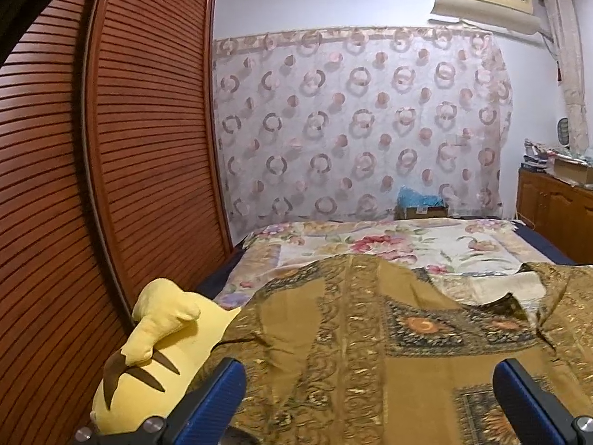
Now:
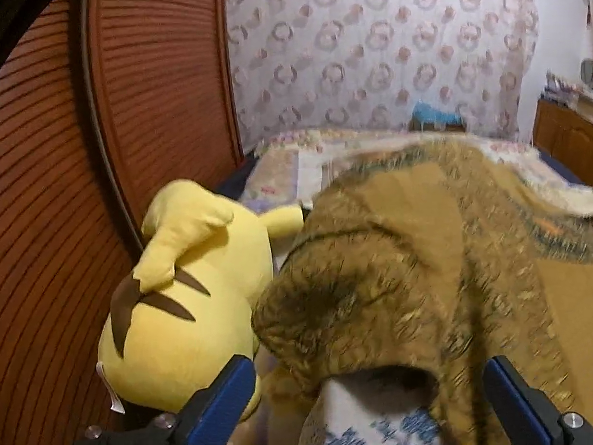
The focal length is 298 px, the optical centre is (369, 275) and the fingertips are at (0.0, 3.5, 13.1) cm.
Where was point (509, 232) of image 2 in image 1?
[366, 336]
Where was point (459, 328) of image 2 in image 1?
[290, 411]
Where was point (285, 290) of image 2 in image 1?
[200, 376]
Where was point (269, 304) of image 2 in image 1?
[192, 385]
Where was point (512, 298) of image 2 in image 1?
[338, 392]
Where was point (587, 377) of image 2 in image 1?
out of view
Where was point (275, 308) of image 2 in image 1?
[195, 387]
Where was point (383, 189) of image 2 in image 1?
[274, 305]
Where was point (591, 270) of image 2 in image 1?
[458, 362]
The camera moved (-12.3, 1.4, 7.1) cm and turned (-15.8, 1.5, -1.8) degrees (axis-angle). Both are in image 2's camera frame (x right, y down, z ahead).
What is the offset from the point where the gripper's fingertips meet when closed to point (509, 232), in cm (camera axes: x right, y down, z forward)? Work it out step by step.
In image 1: (366, 336)
Lens distortion: too large to triangulate
Estimated depth ~ 21.6 cm
Right of the camera ~ 11.1 cm
Down from the camera ~ -3.4 cm
From the fingertips = (right, down, depth) - fingertips = (11.1, -3.4, 21.6) - (0.0, 3.5, 13.1) = (11.1, -6.9, 8.5) cm
Is that point where the fingertips would close? no
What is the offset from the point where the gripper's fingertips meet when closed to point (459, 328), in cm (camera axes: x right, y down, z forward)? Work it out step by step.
In image 1: (290, 411)
Lens distortion: too large to triangulate
Estimated depth ~ 15.9 cm
Right of the camera ~ 5.0 cm
Down from the camera ~ 3.0 cm
From the fingertips = (right, down, depth) - fingertips = (5.0, 3.0, 15.9) - (0.0, 3.5, 13.1) = (5.0, -0.5, 2.8) cm
Is that point where the fingertips would close? no
